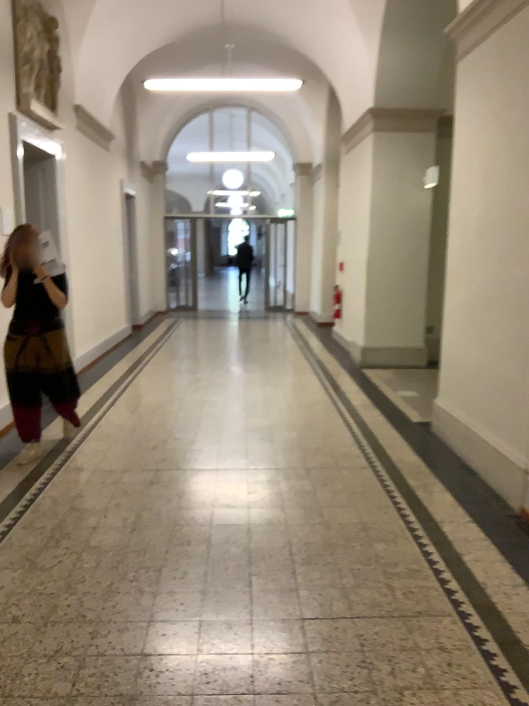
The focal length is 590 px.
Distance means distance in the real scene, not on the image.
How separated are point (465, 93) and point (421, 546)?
3032 millimetres

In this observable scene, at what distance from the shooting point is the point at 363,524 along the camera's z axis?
3125 mm

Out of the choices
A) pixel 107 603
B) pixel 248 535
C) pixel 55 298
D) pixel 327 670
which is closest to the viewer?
pixel 327 670

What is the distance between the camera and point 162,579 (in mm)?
2590

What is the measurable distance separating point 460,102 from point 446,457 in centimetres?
247

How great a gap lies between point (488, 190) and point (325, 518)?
89.6 inches

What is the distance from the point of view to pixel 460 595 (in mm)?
2498

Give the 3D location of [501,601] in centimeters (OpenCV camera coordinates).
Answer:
(97, 103, 245)

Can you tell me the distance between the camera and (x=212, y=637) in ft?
7.26

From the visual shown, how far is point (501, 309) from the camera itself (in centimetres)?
353

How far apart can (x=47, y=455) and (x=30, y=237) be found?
58.1 inches

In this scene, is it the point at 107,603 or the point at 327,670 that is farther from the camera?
the point at 107,603

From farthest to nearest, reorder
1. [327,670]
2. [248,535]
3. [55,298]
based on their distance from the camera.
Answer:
[55,298]
[248,535]
[327,670]

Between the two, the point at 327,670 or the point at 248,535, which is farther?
the point at 248,535

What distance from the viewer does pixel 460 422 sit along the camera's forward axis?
419 centimetres

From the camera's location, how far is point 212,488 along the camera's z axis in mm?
3576

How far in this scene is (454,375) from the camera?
437 cm

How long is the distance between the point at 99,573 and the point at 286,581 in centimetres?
83

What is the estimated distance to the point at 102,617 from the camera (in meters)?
2.33

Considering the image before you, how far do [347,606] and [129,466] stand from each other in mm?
1970

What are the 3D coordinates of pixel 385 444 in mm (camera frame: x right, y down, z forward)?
(875, 678, 4328)

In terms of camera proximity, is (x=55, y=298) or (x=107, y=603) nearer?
(x=107, y=603)

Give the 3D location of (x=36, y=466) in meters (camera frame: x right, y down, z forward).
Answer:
(-1.50, 0.75, 3.88)
